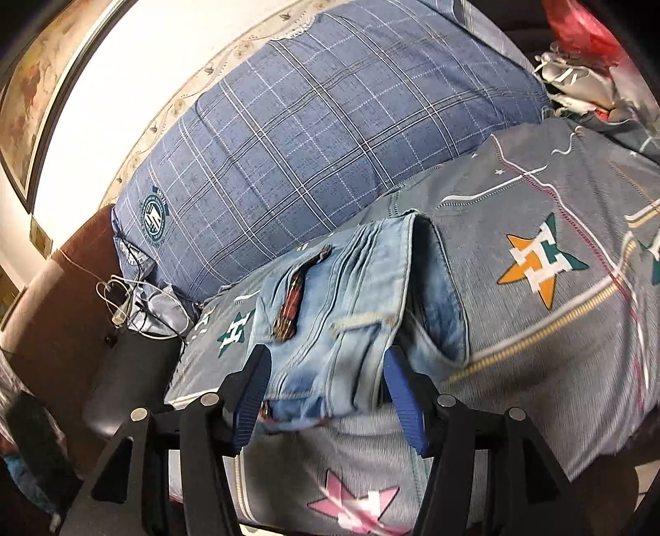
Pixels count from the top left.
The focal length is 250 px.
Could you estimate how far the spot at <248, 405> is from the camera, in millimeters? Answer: Its depth is about 79 mm.
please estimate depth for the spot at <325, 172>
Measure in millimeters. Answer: 460 mm from the camera.
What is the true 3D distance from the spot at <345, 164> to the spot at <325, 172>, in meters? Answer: Somewhere around 0.042 m.
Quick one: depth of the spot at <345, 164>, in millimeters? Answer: I'd say 448 mm.
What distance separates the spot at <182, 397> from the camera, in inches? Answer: Roughly 15.3 in from the viewpoint.
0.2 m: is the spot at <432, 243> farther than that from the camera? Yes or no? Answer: Yes
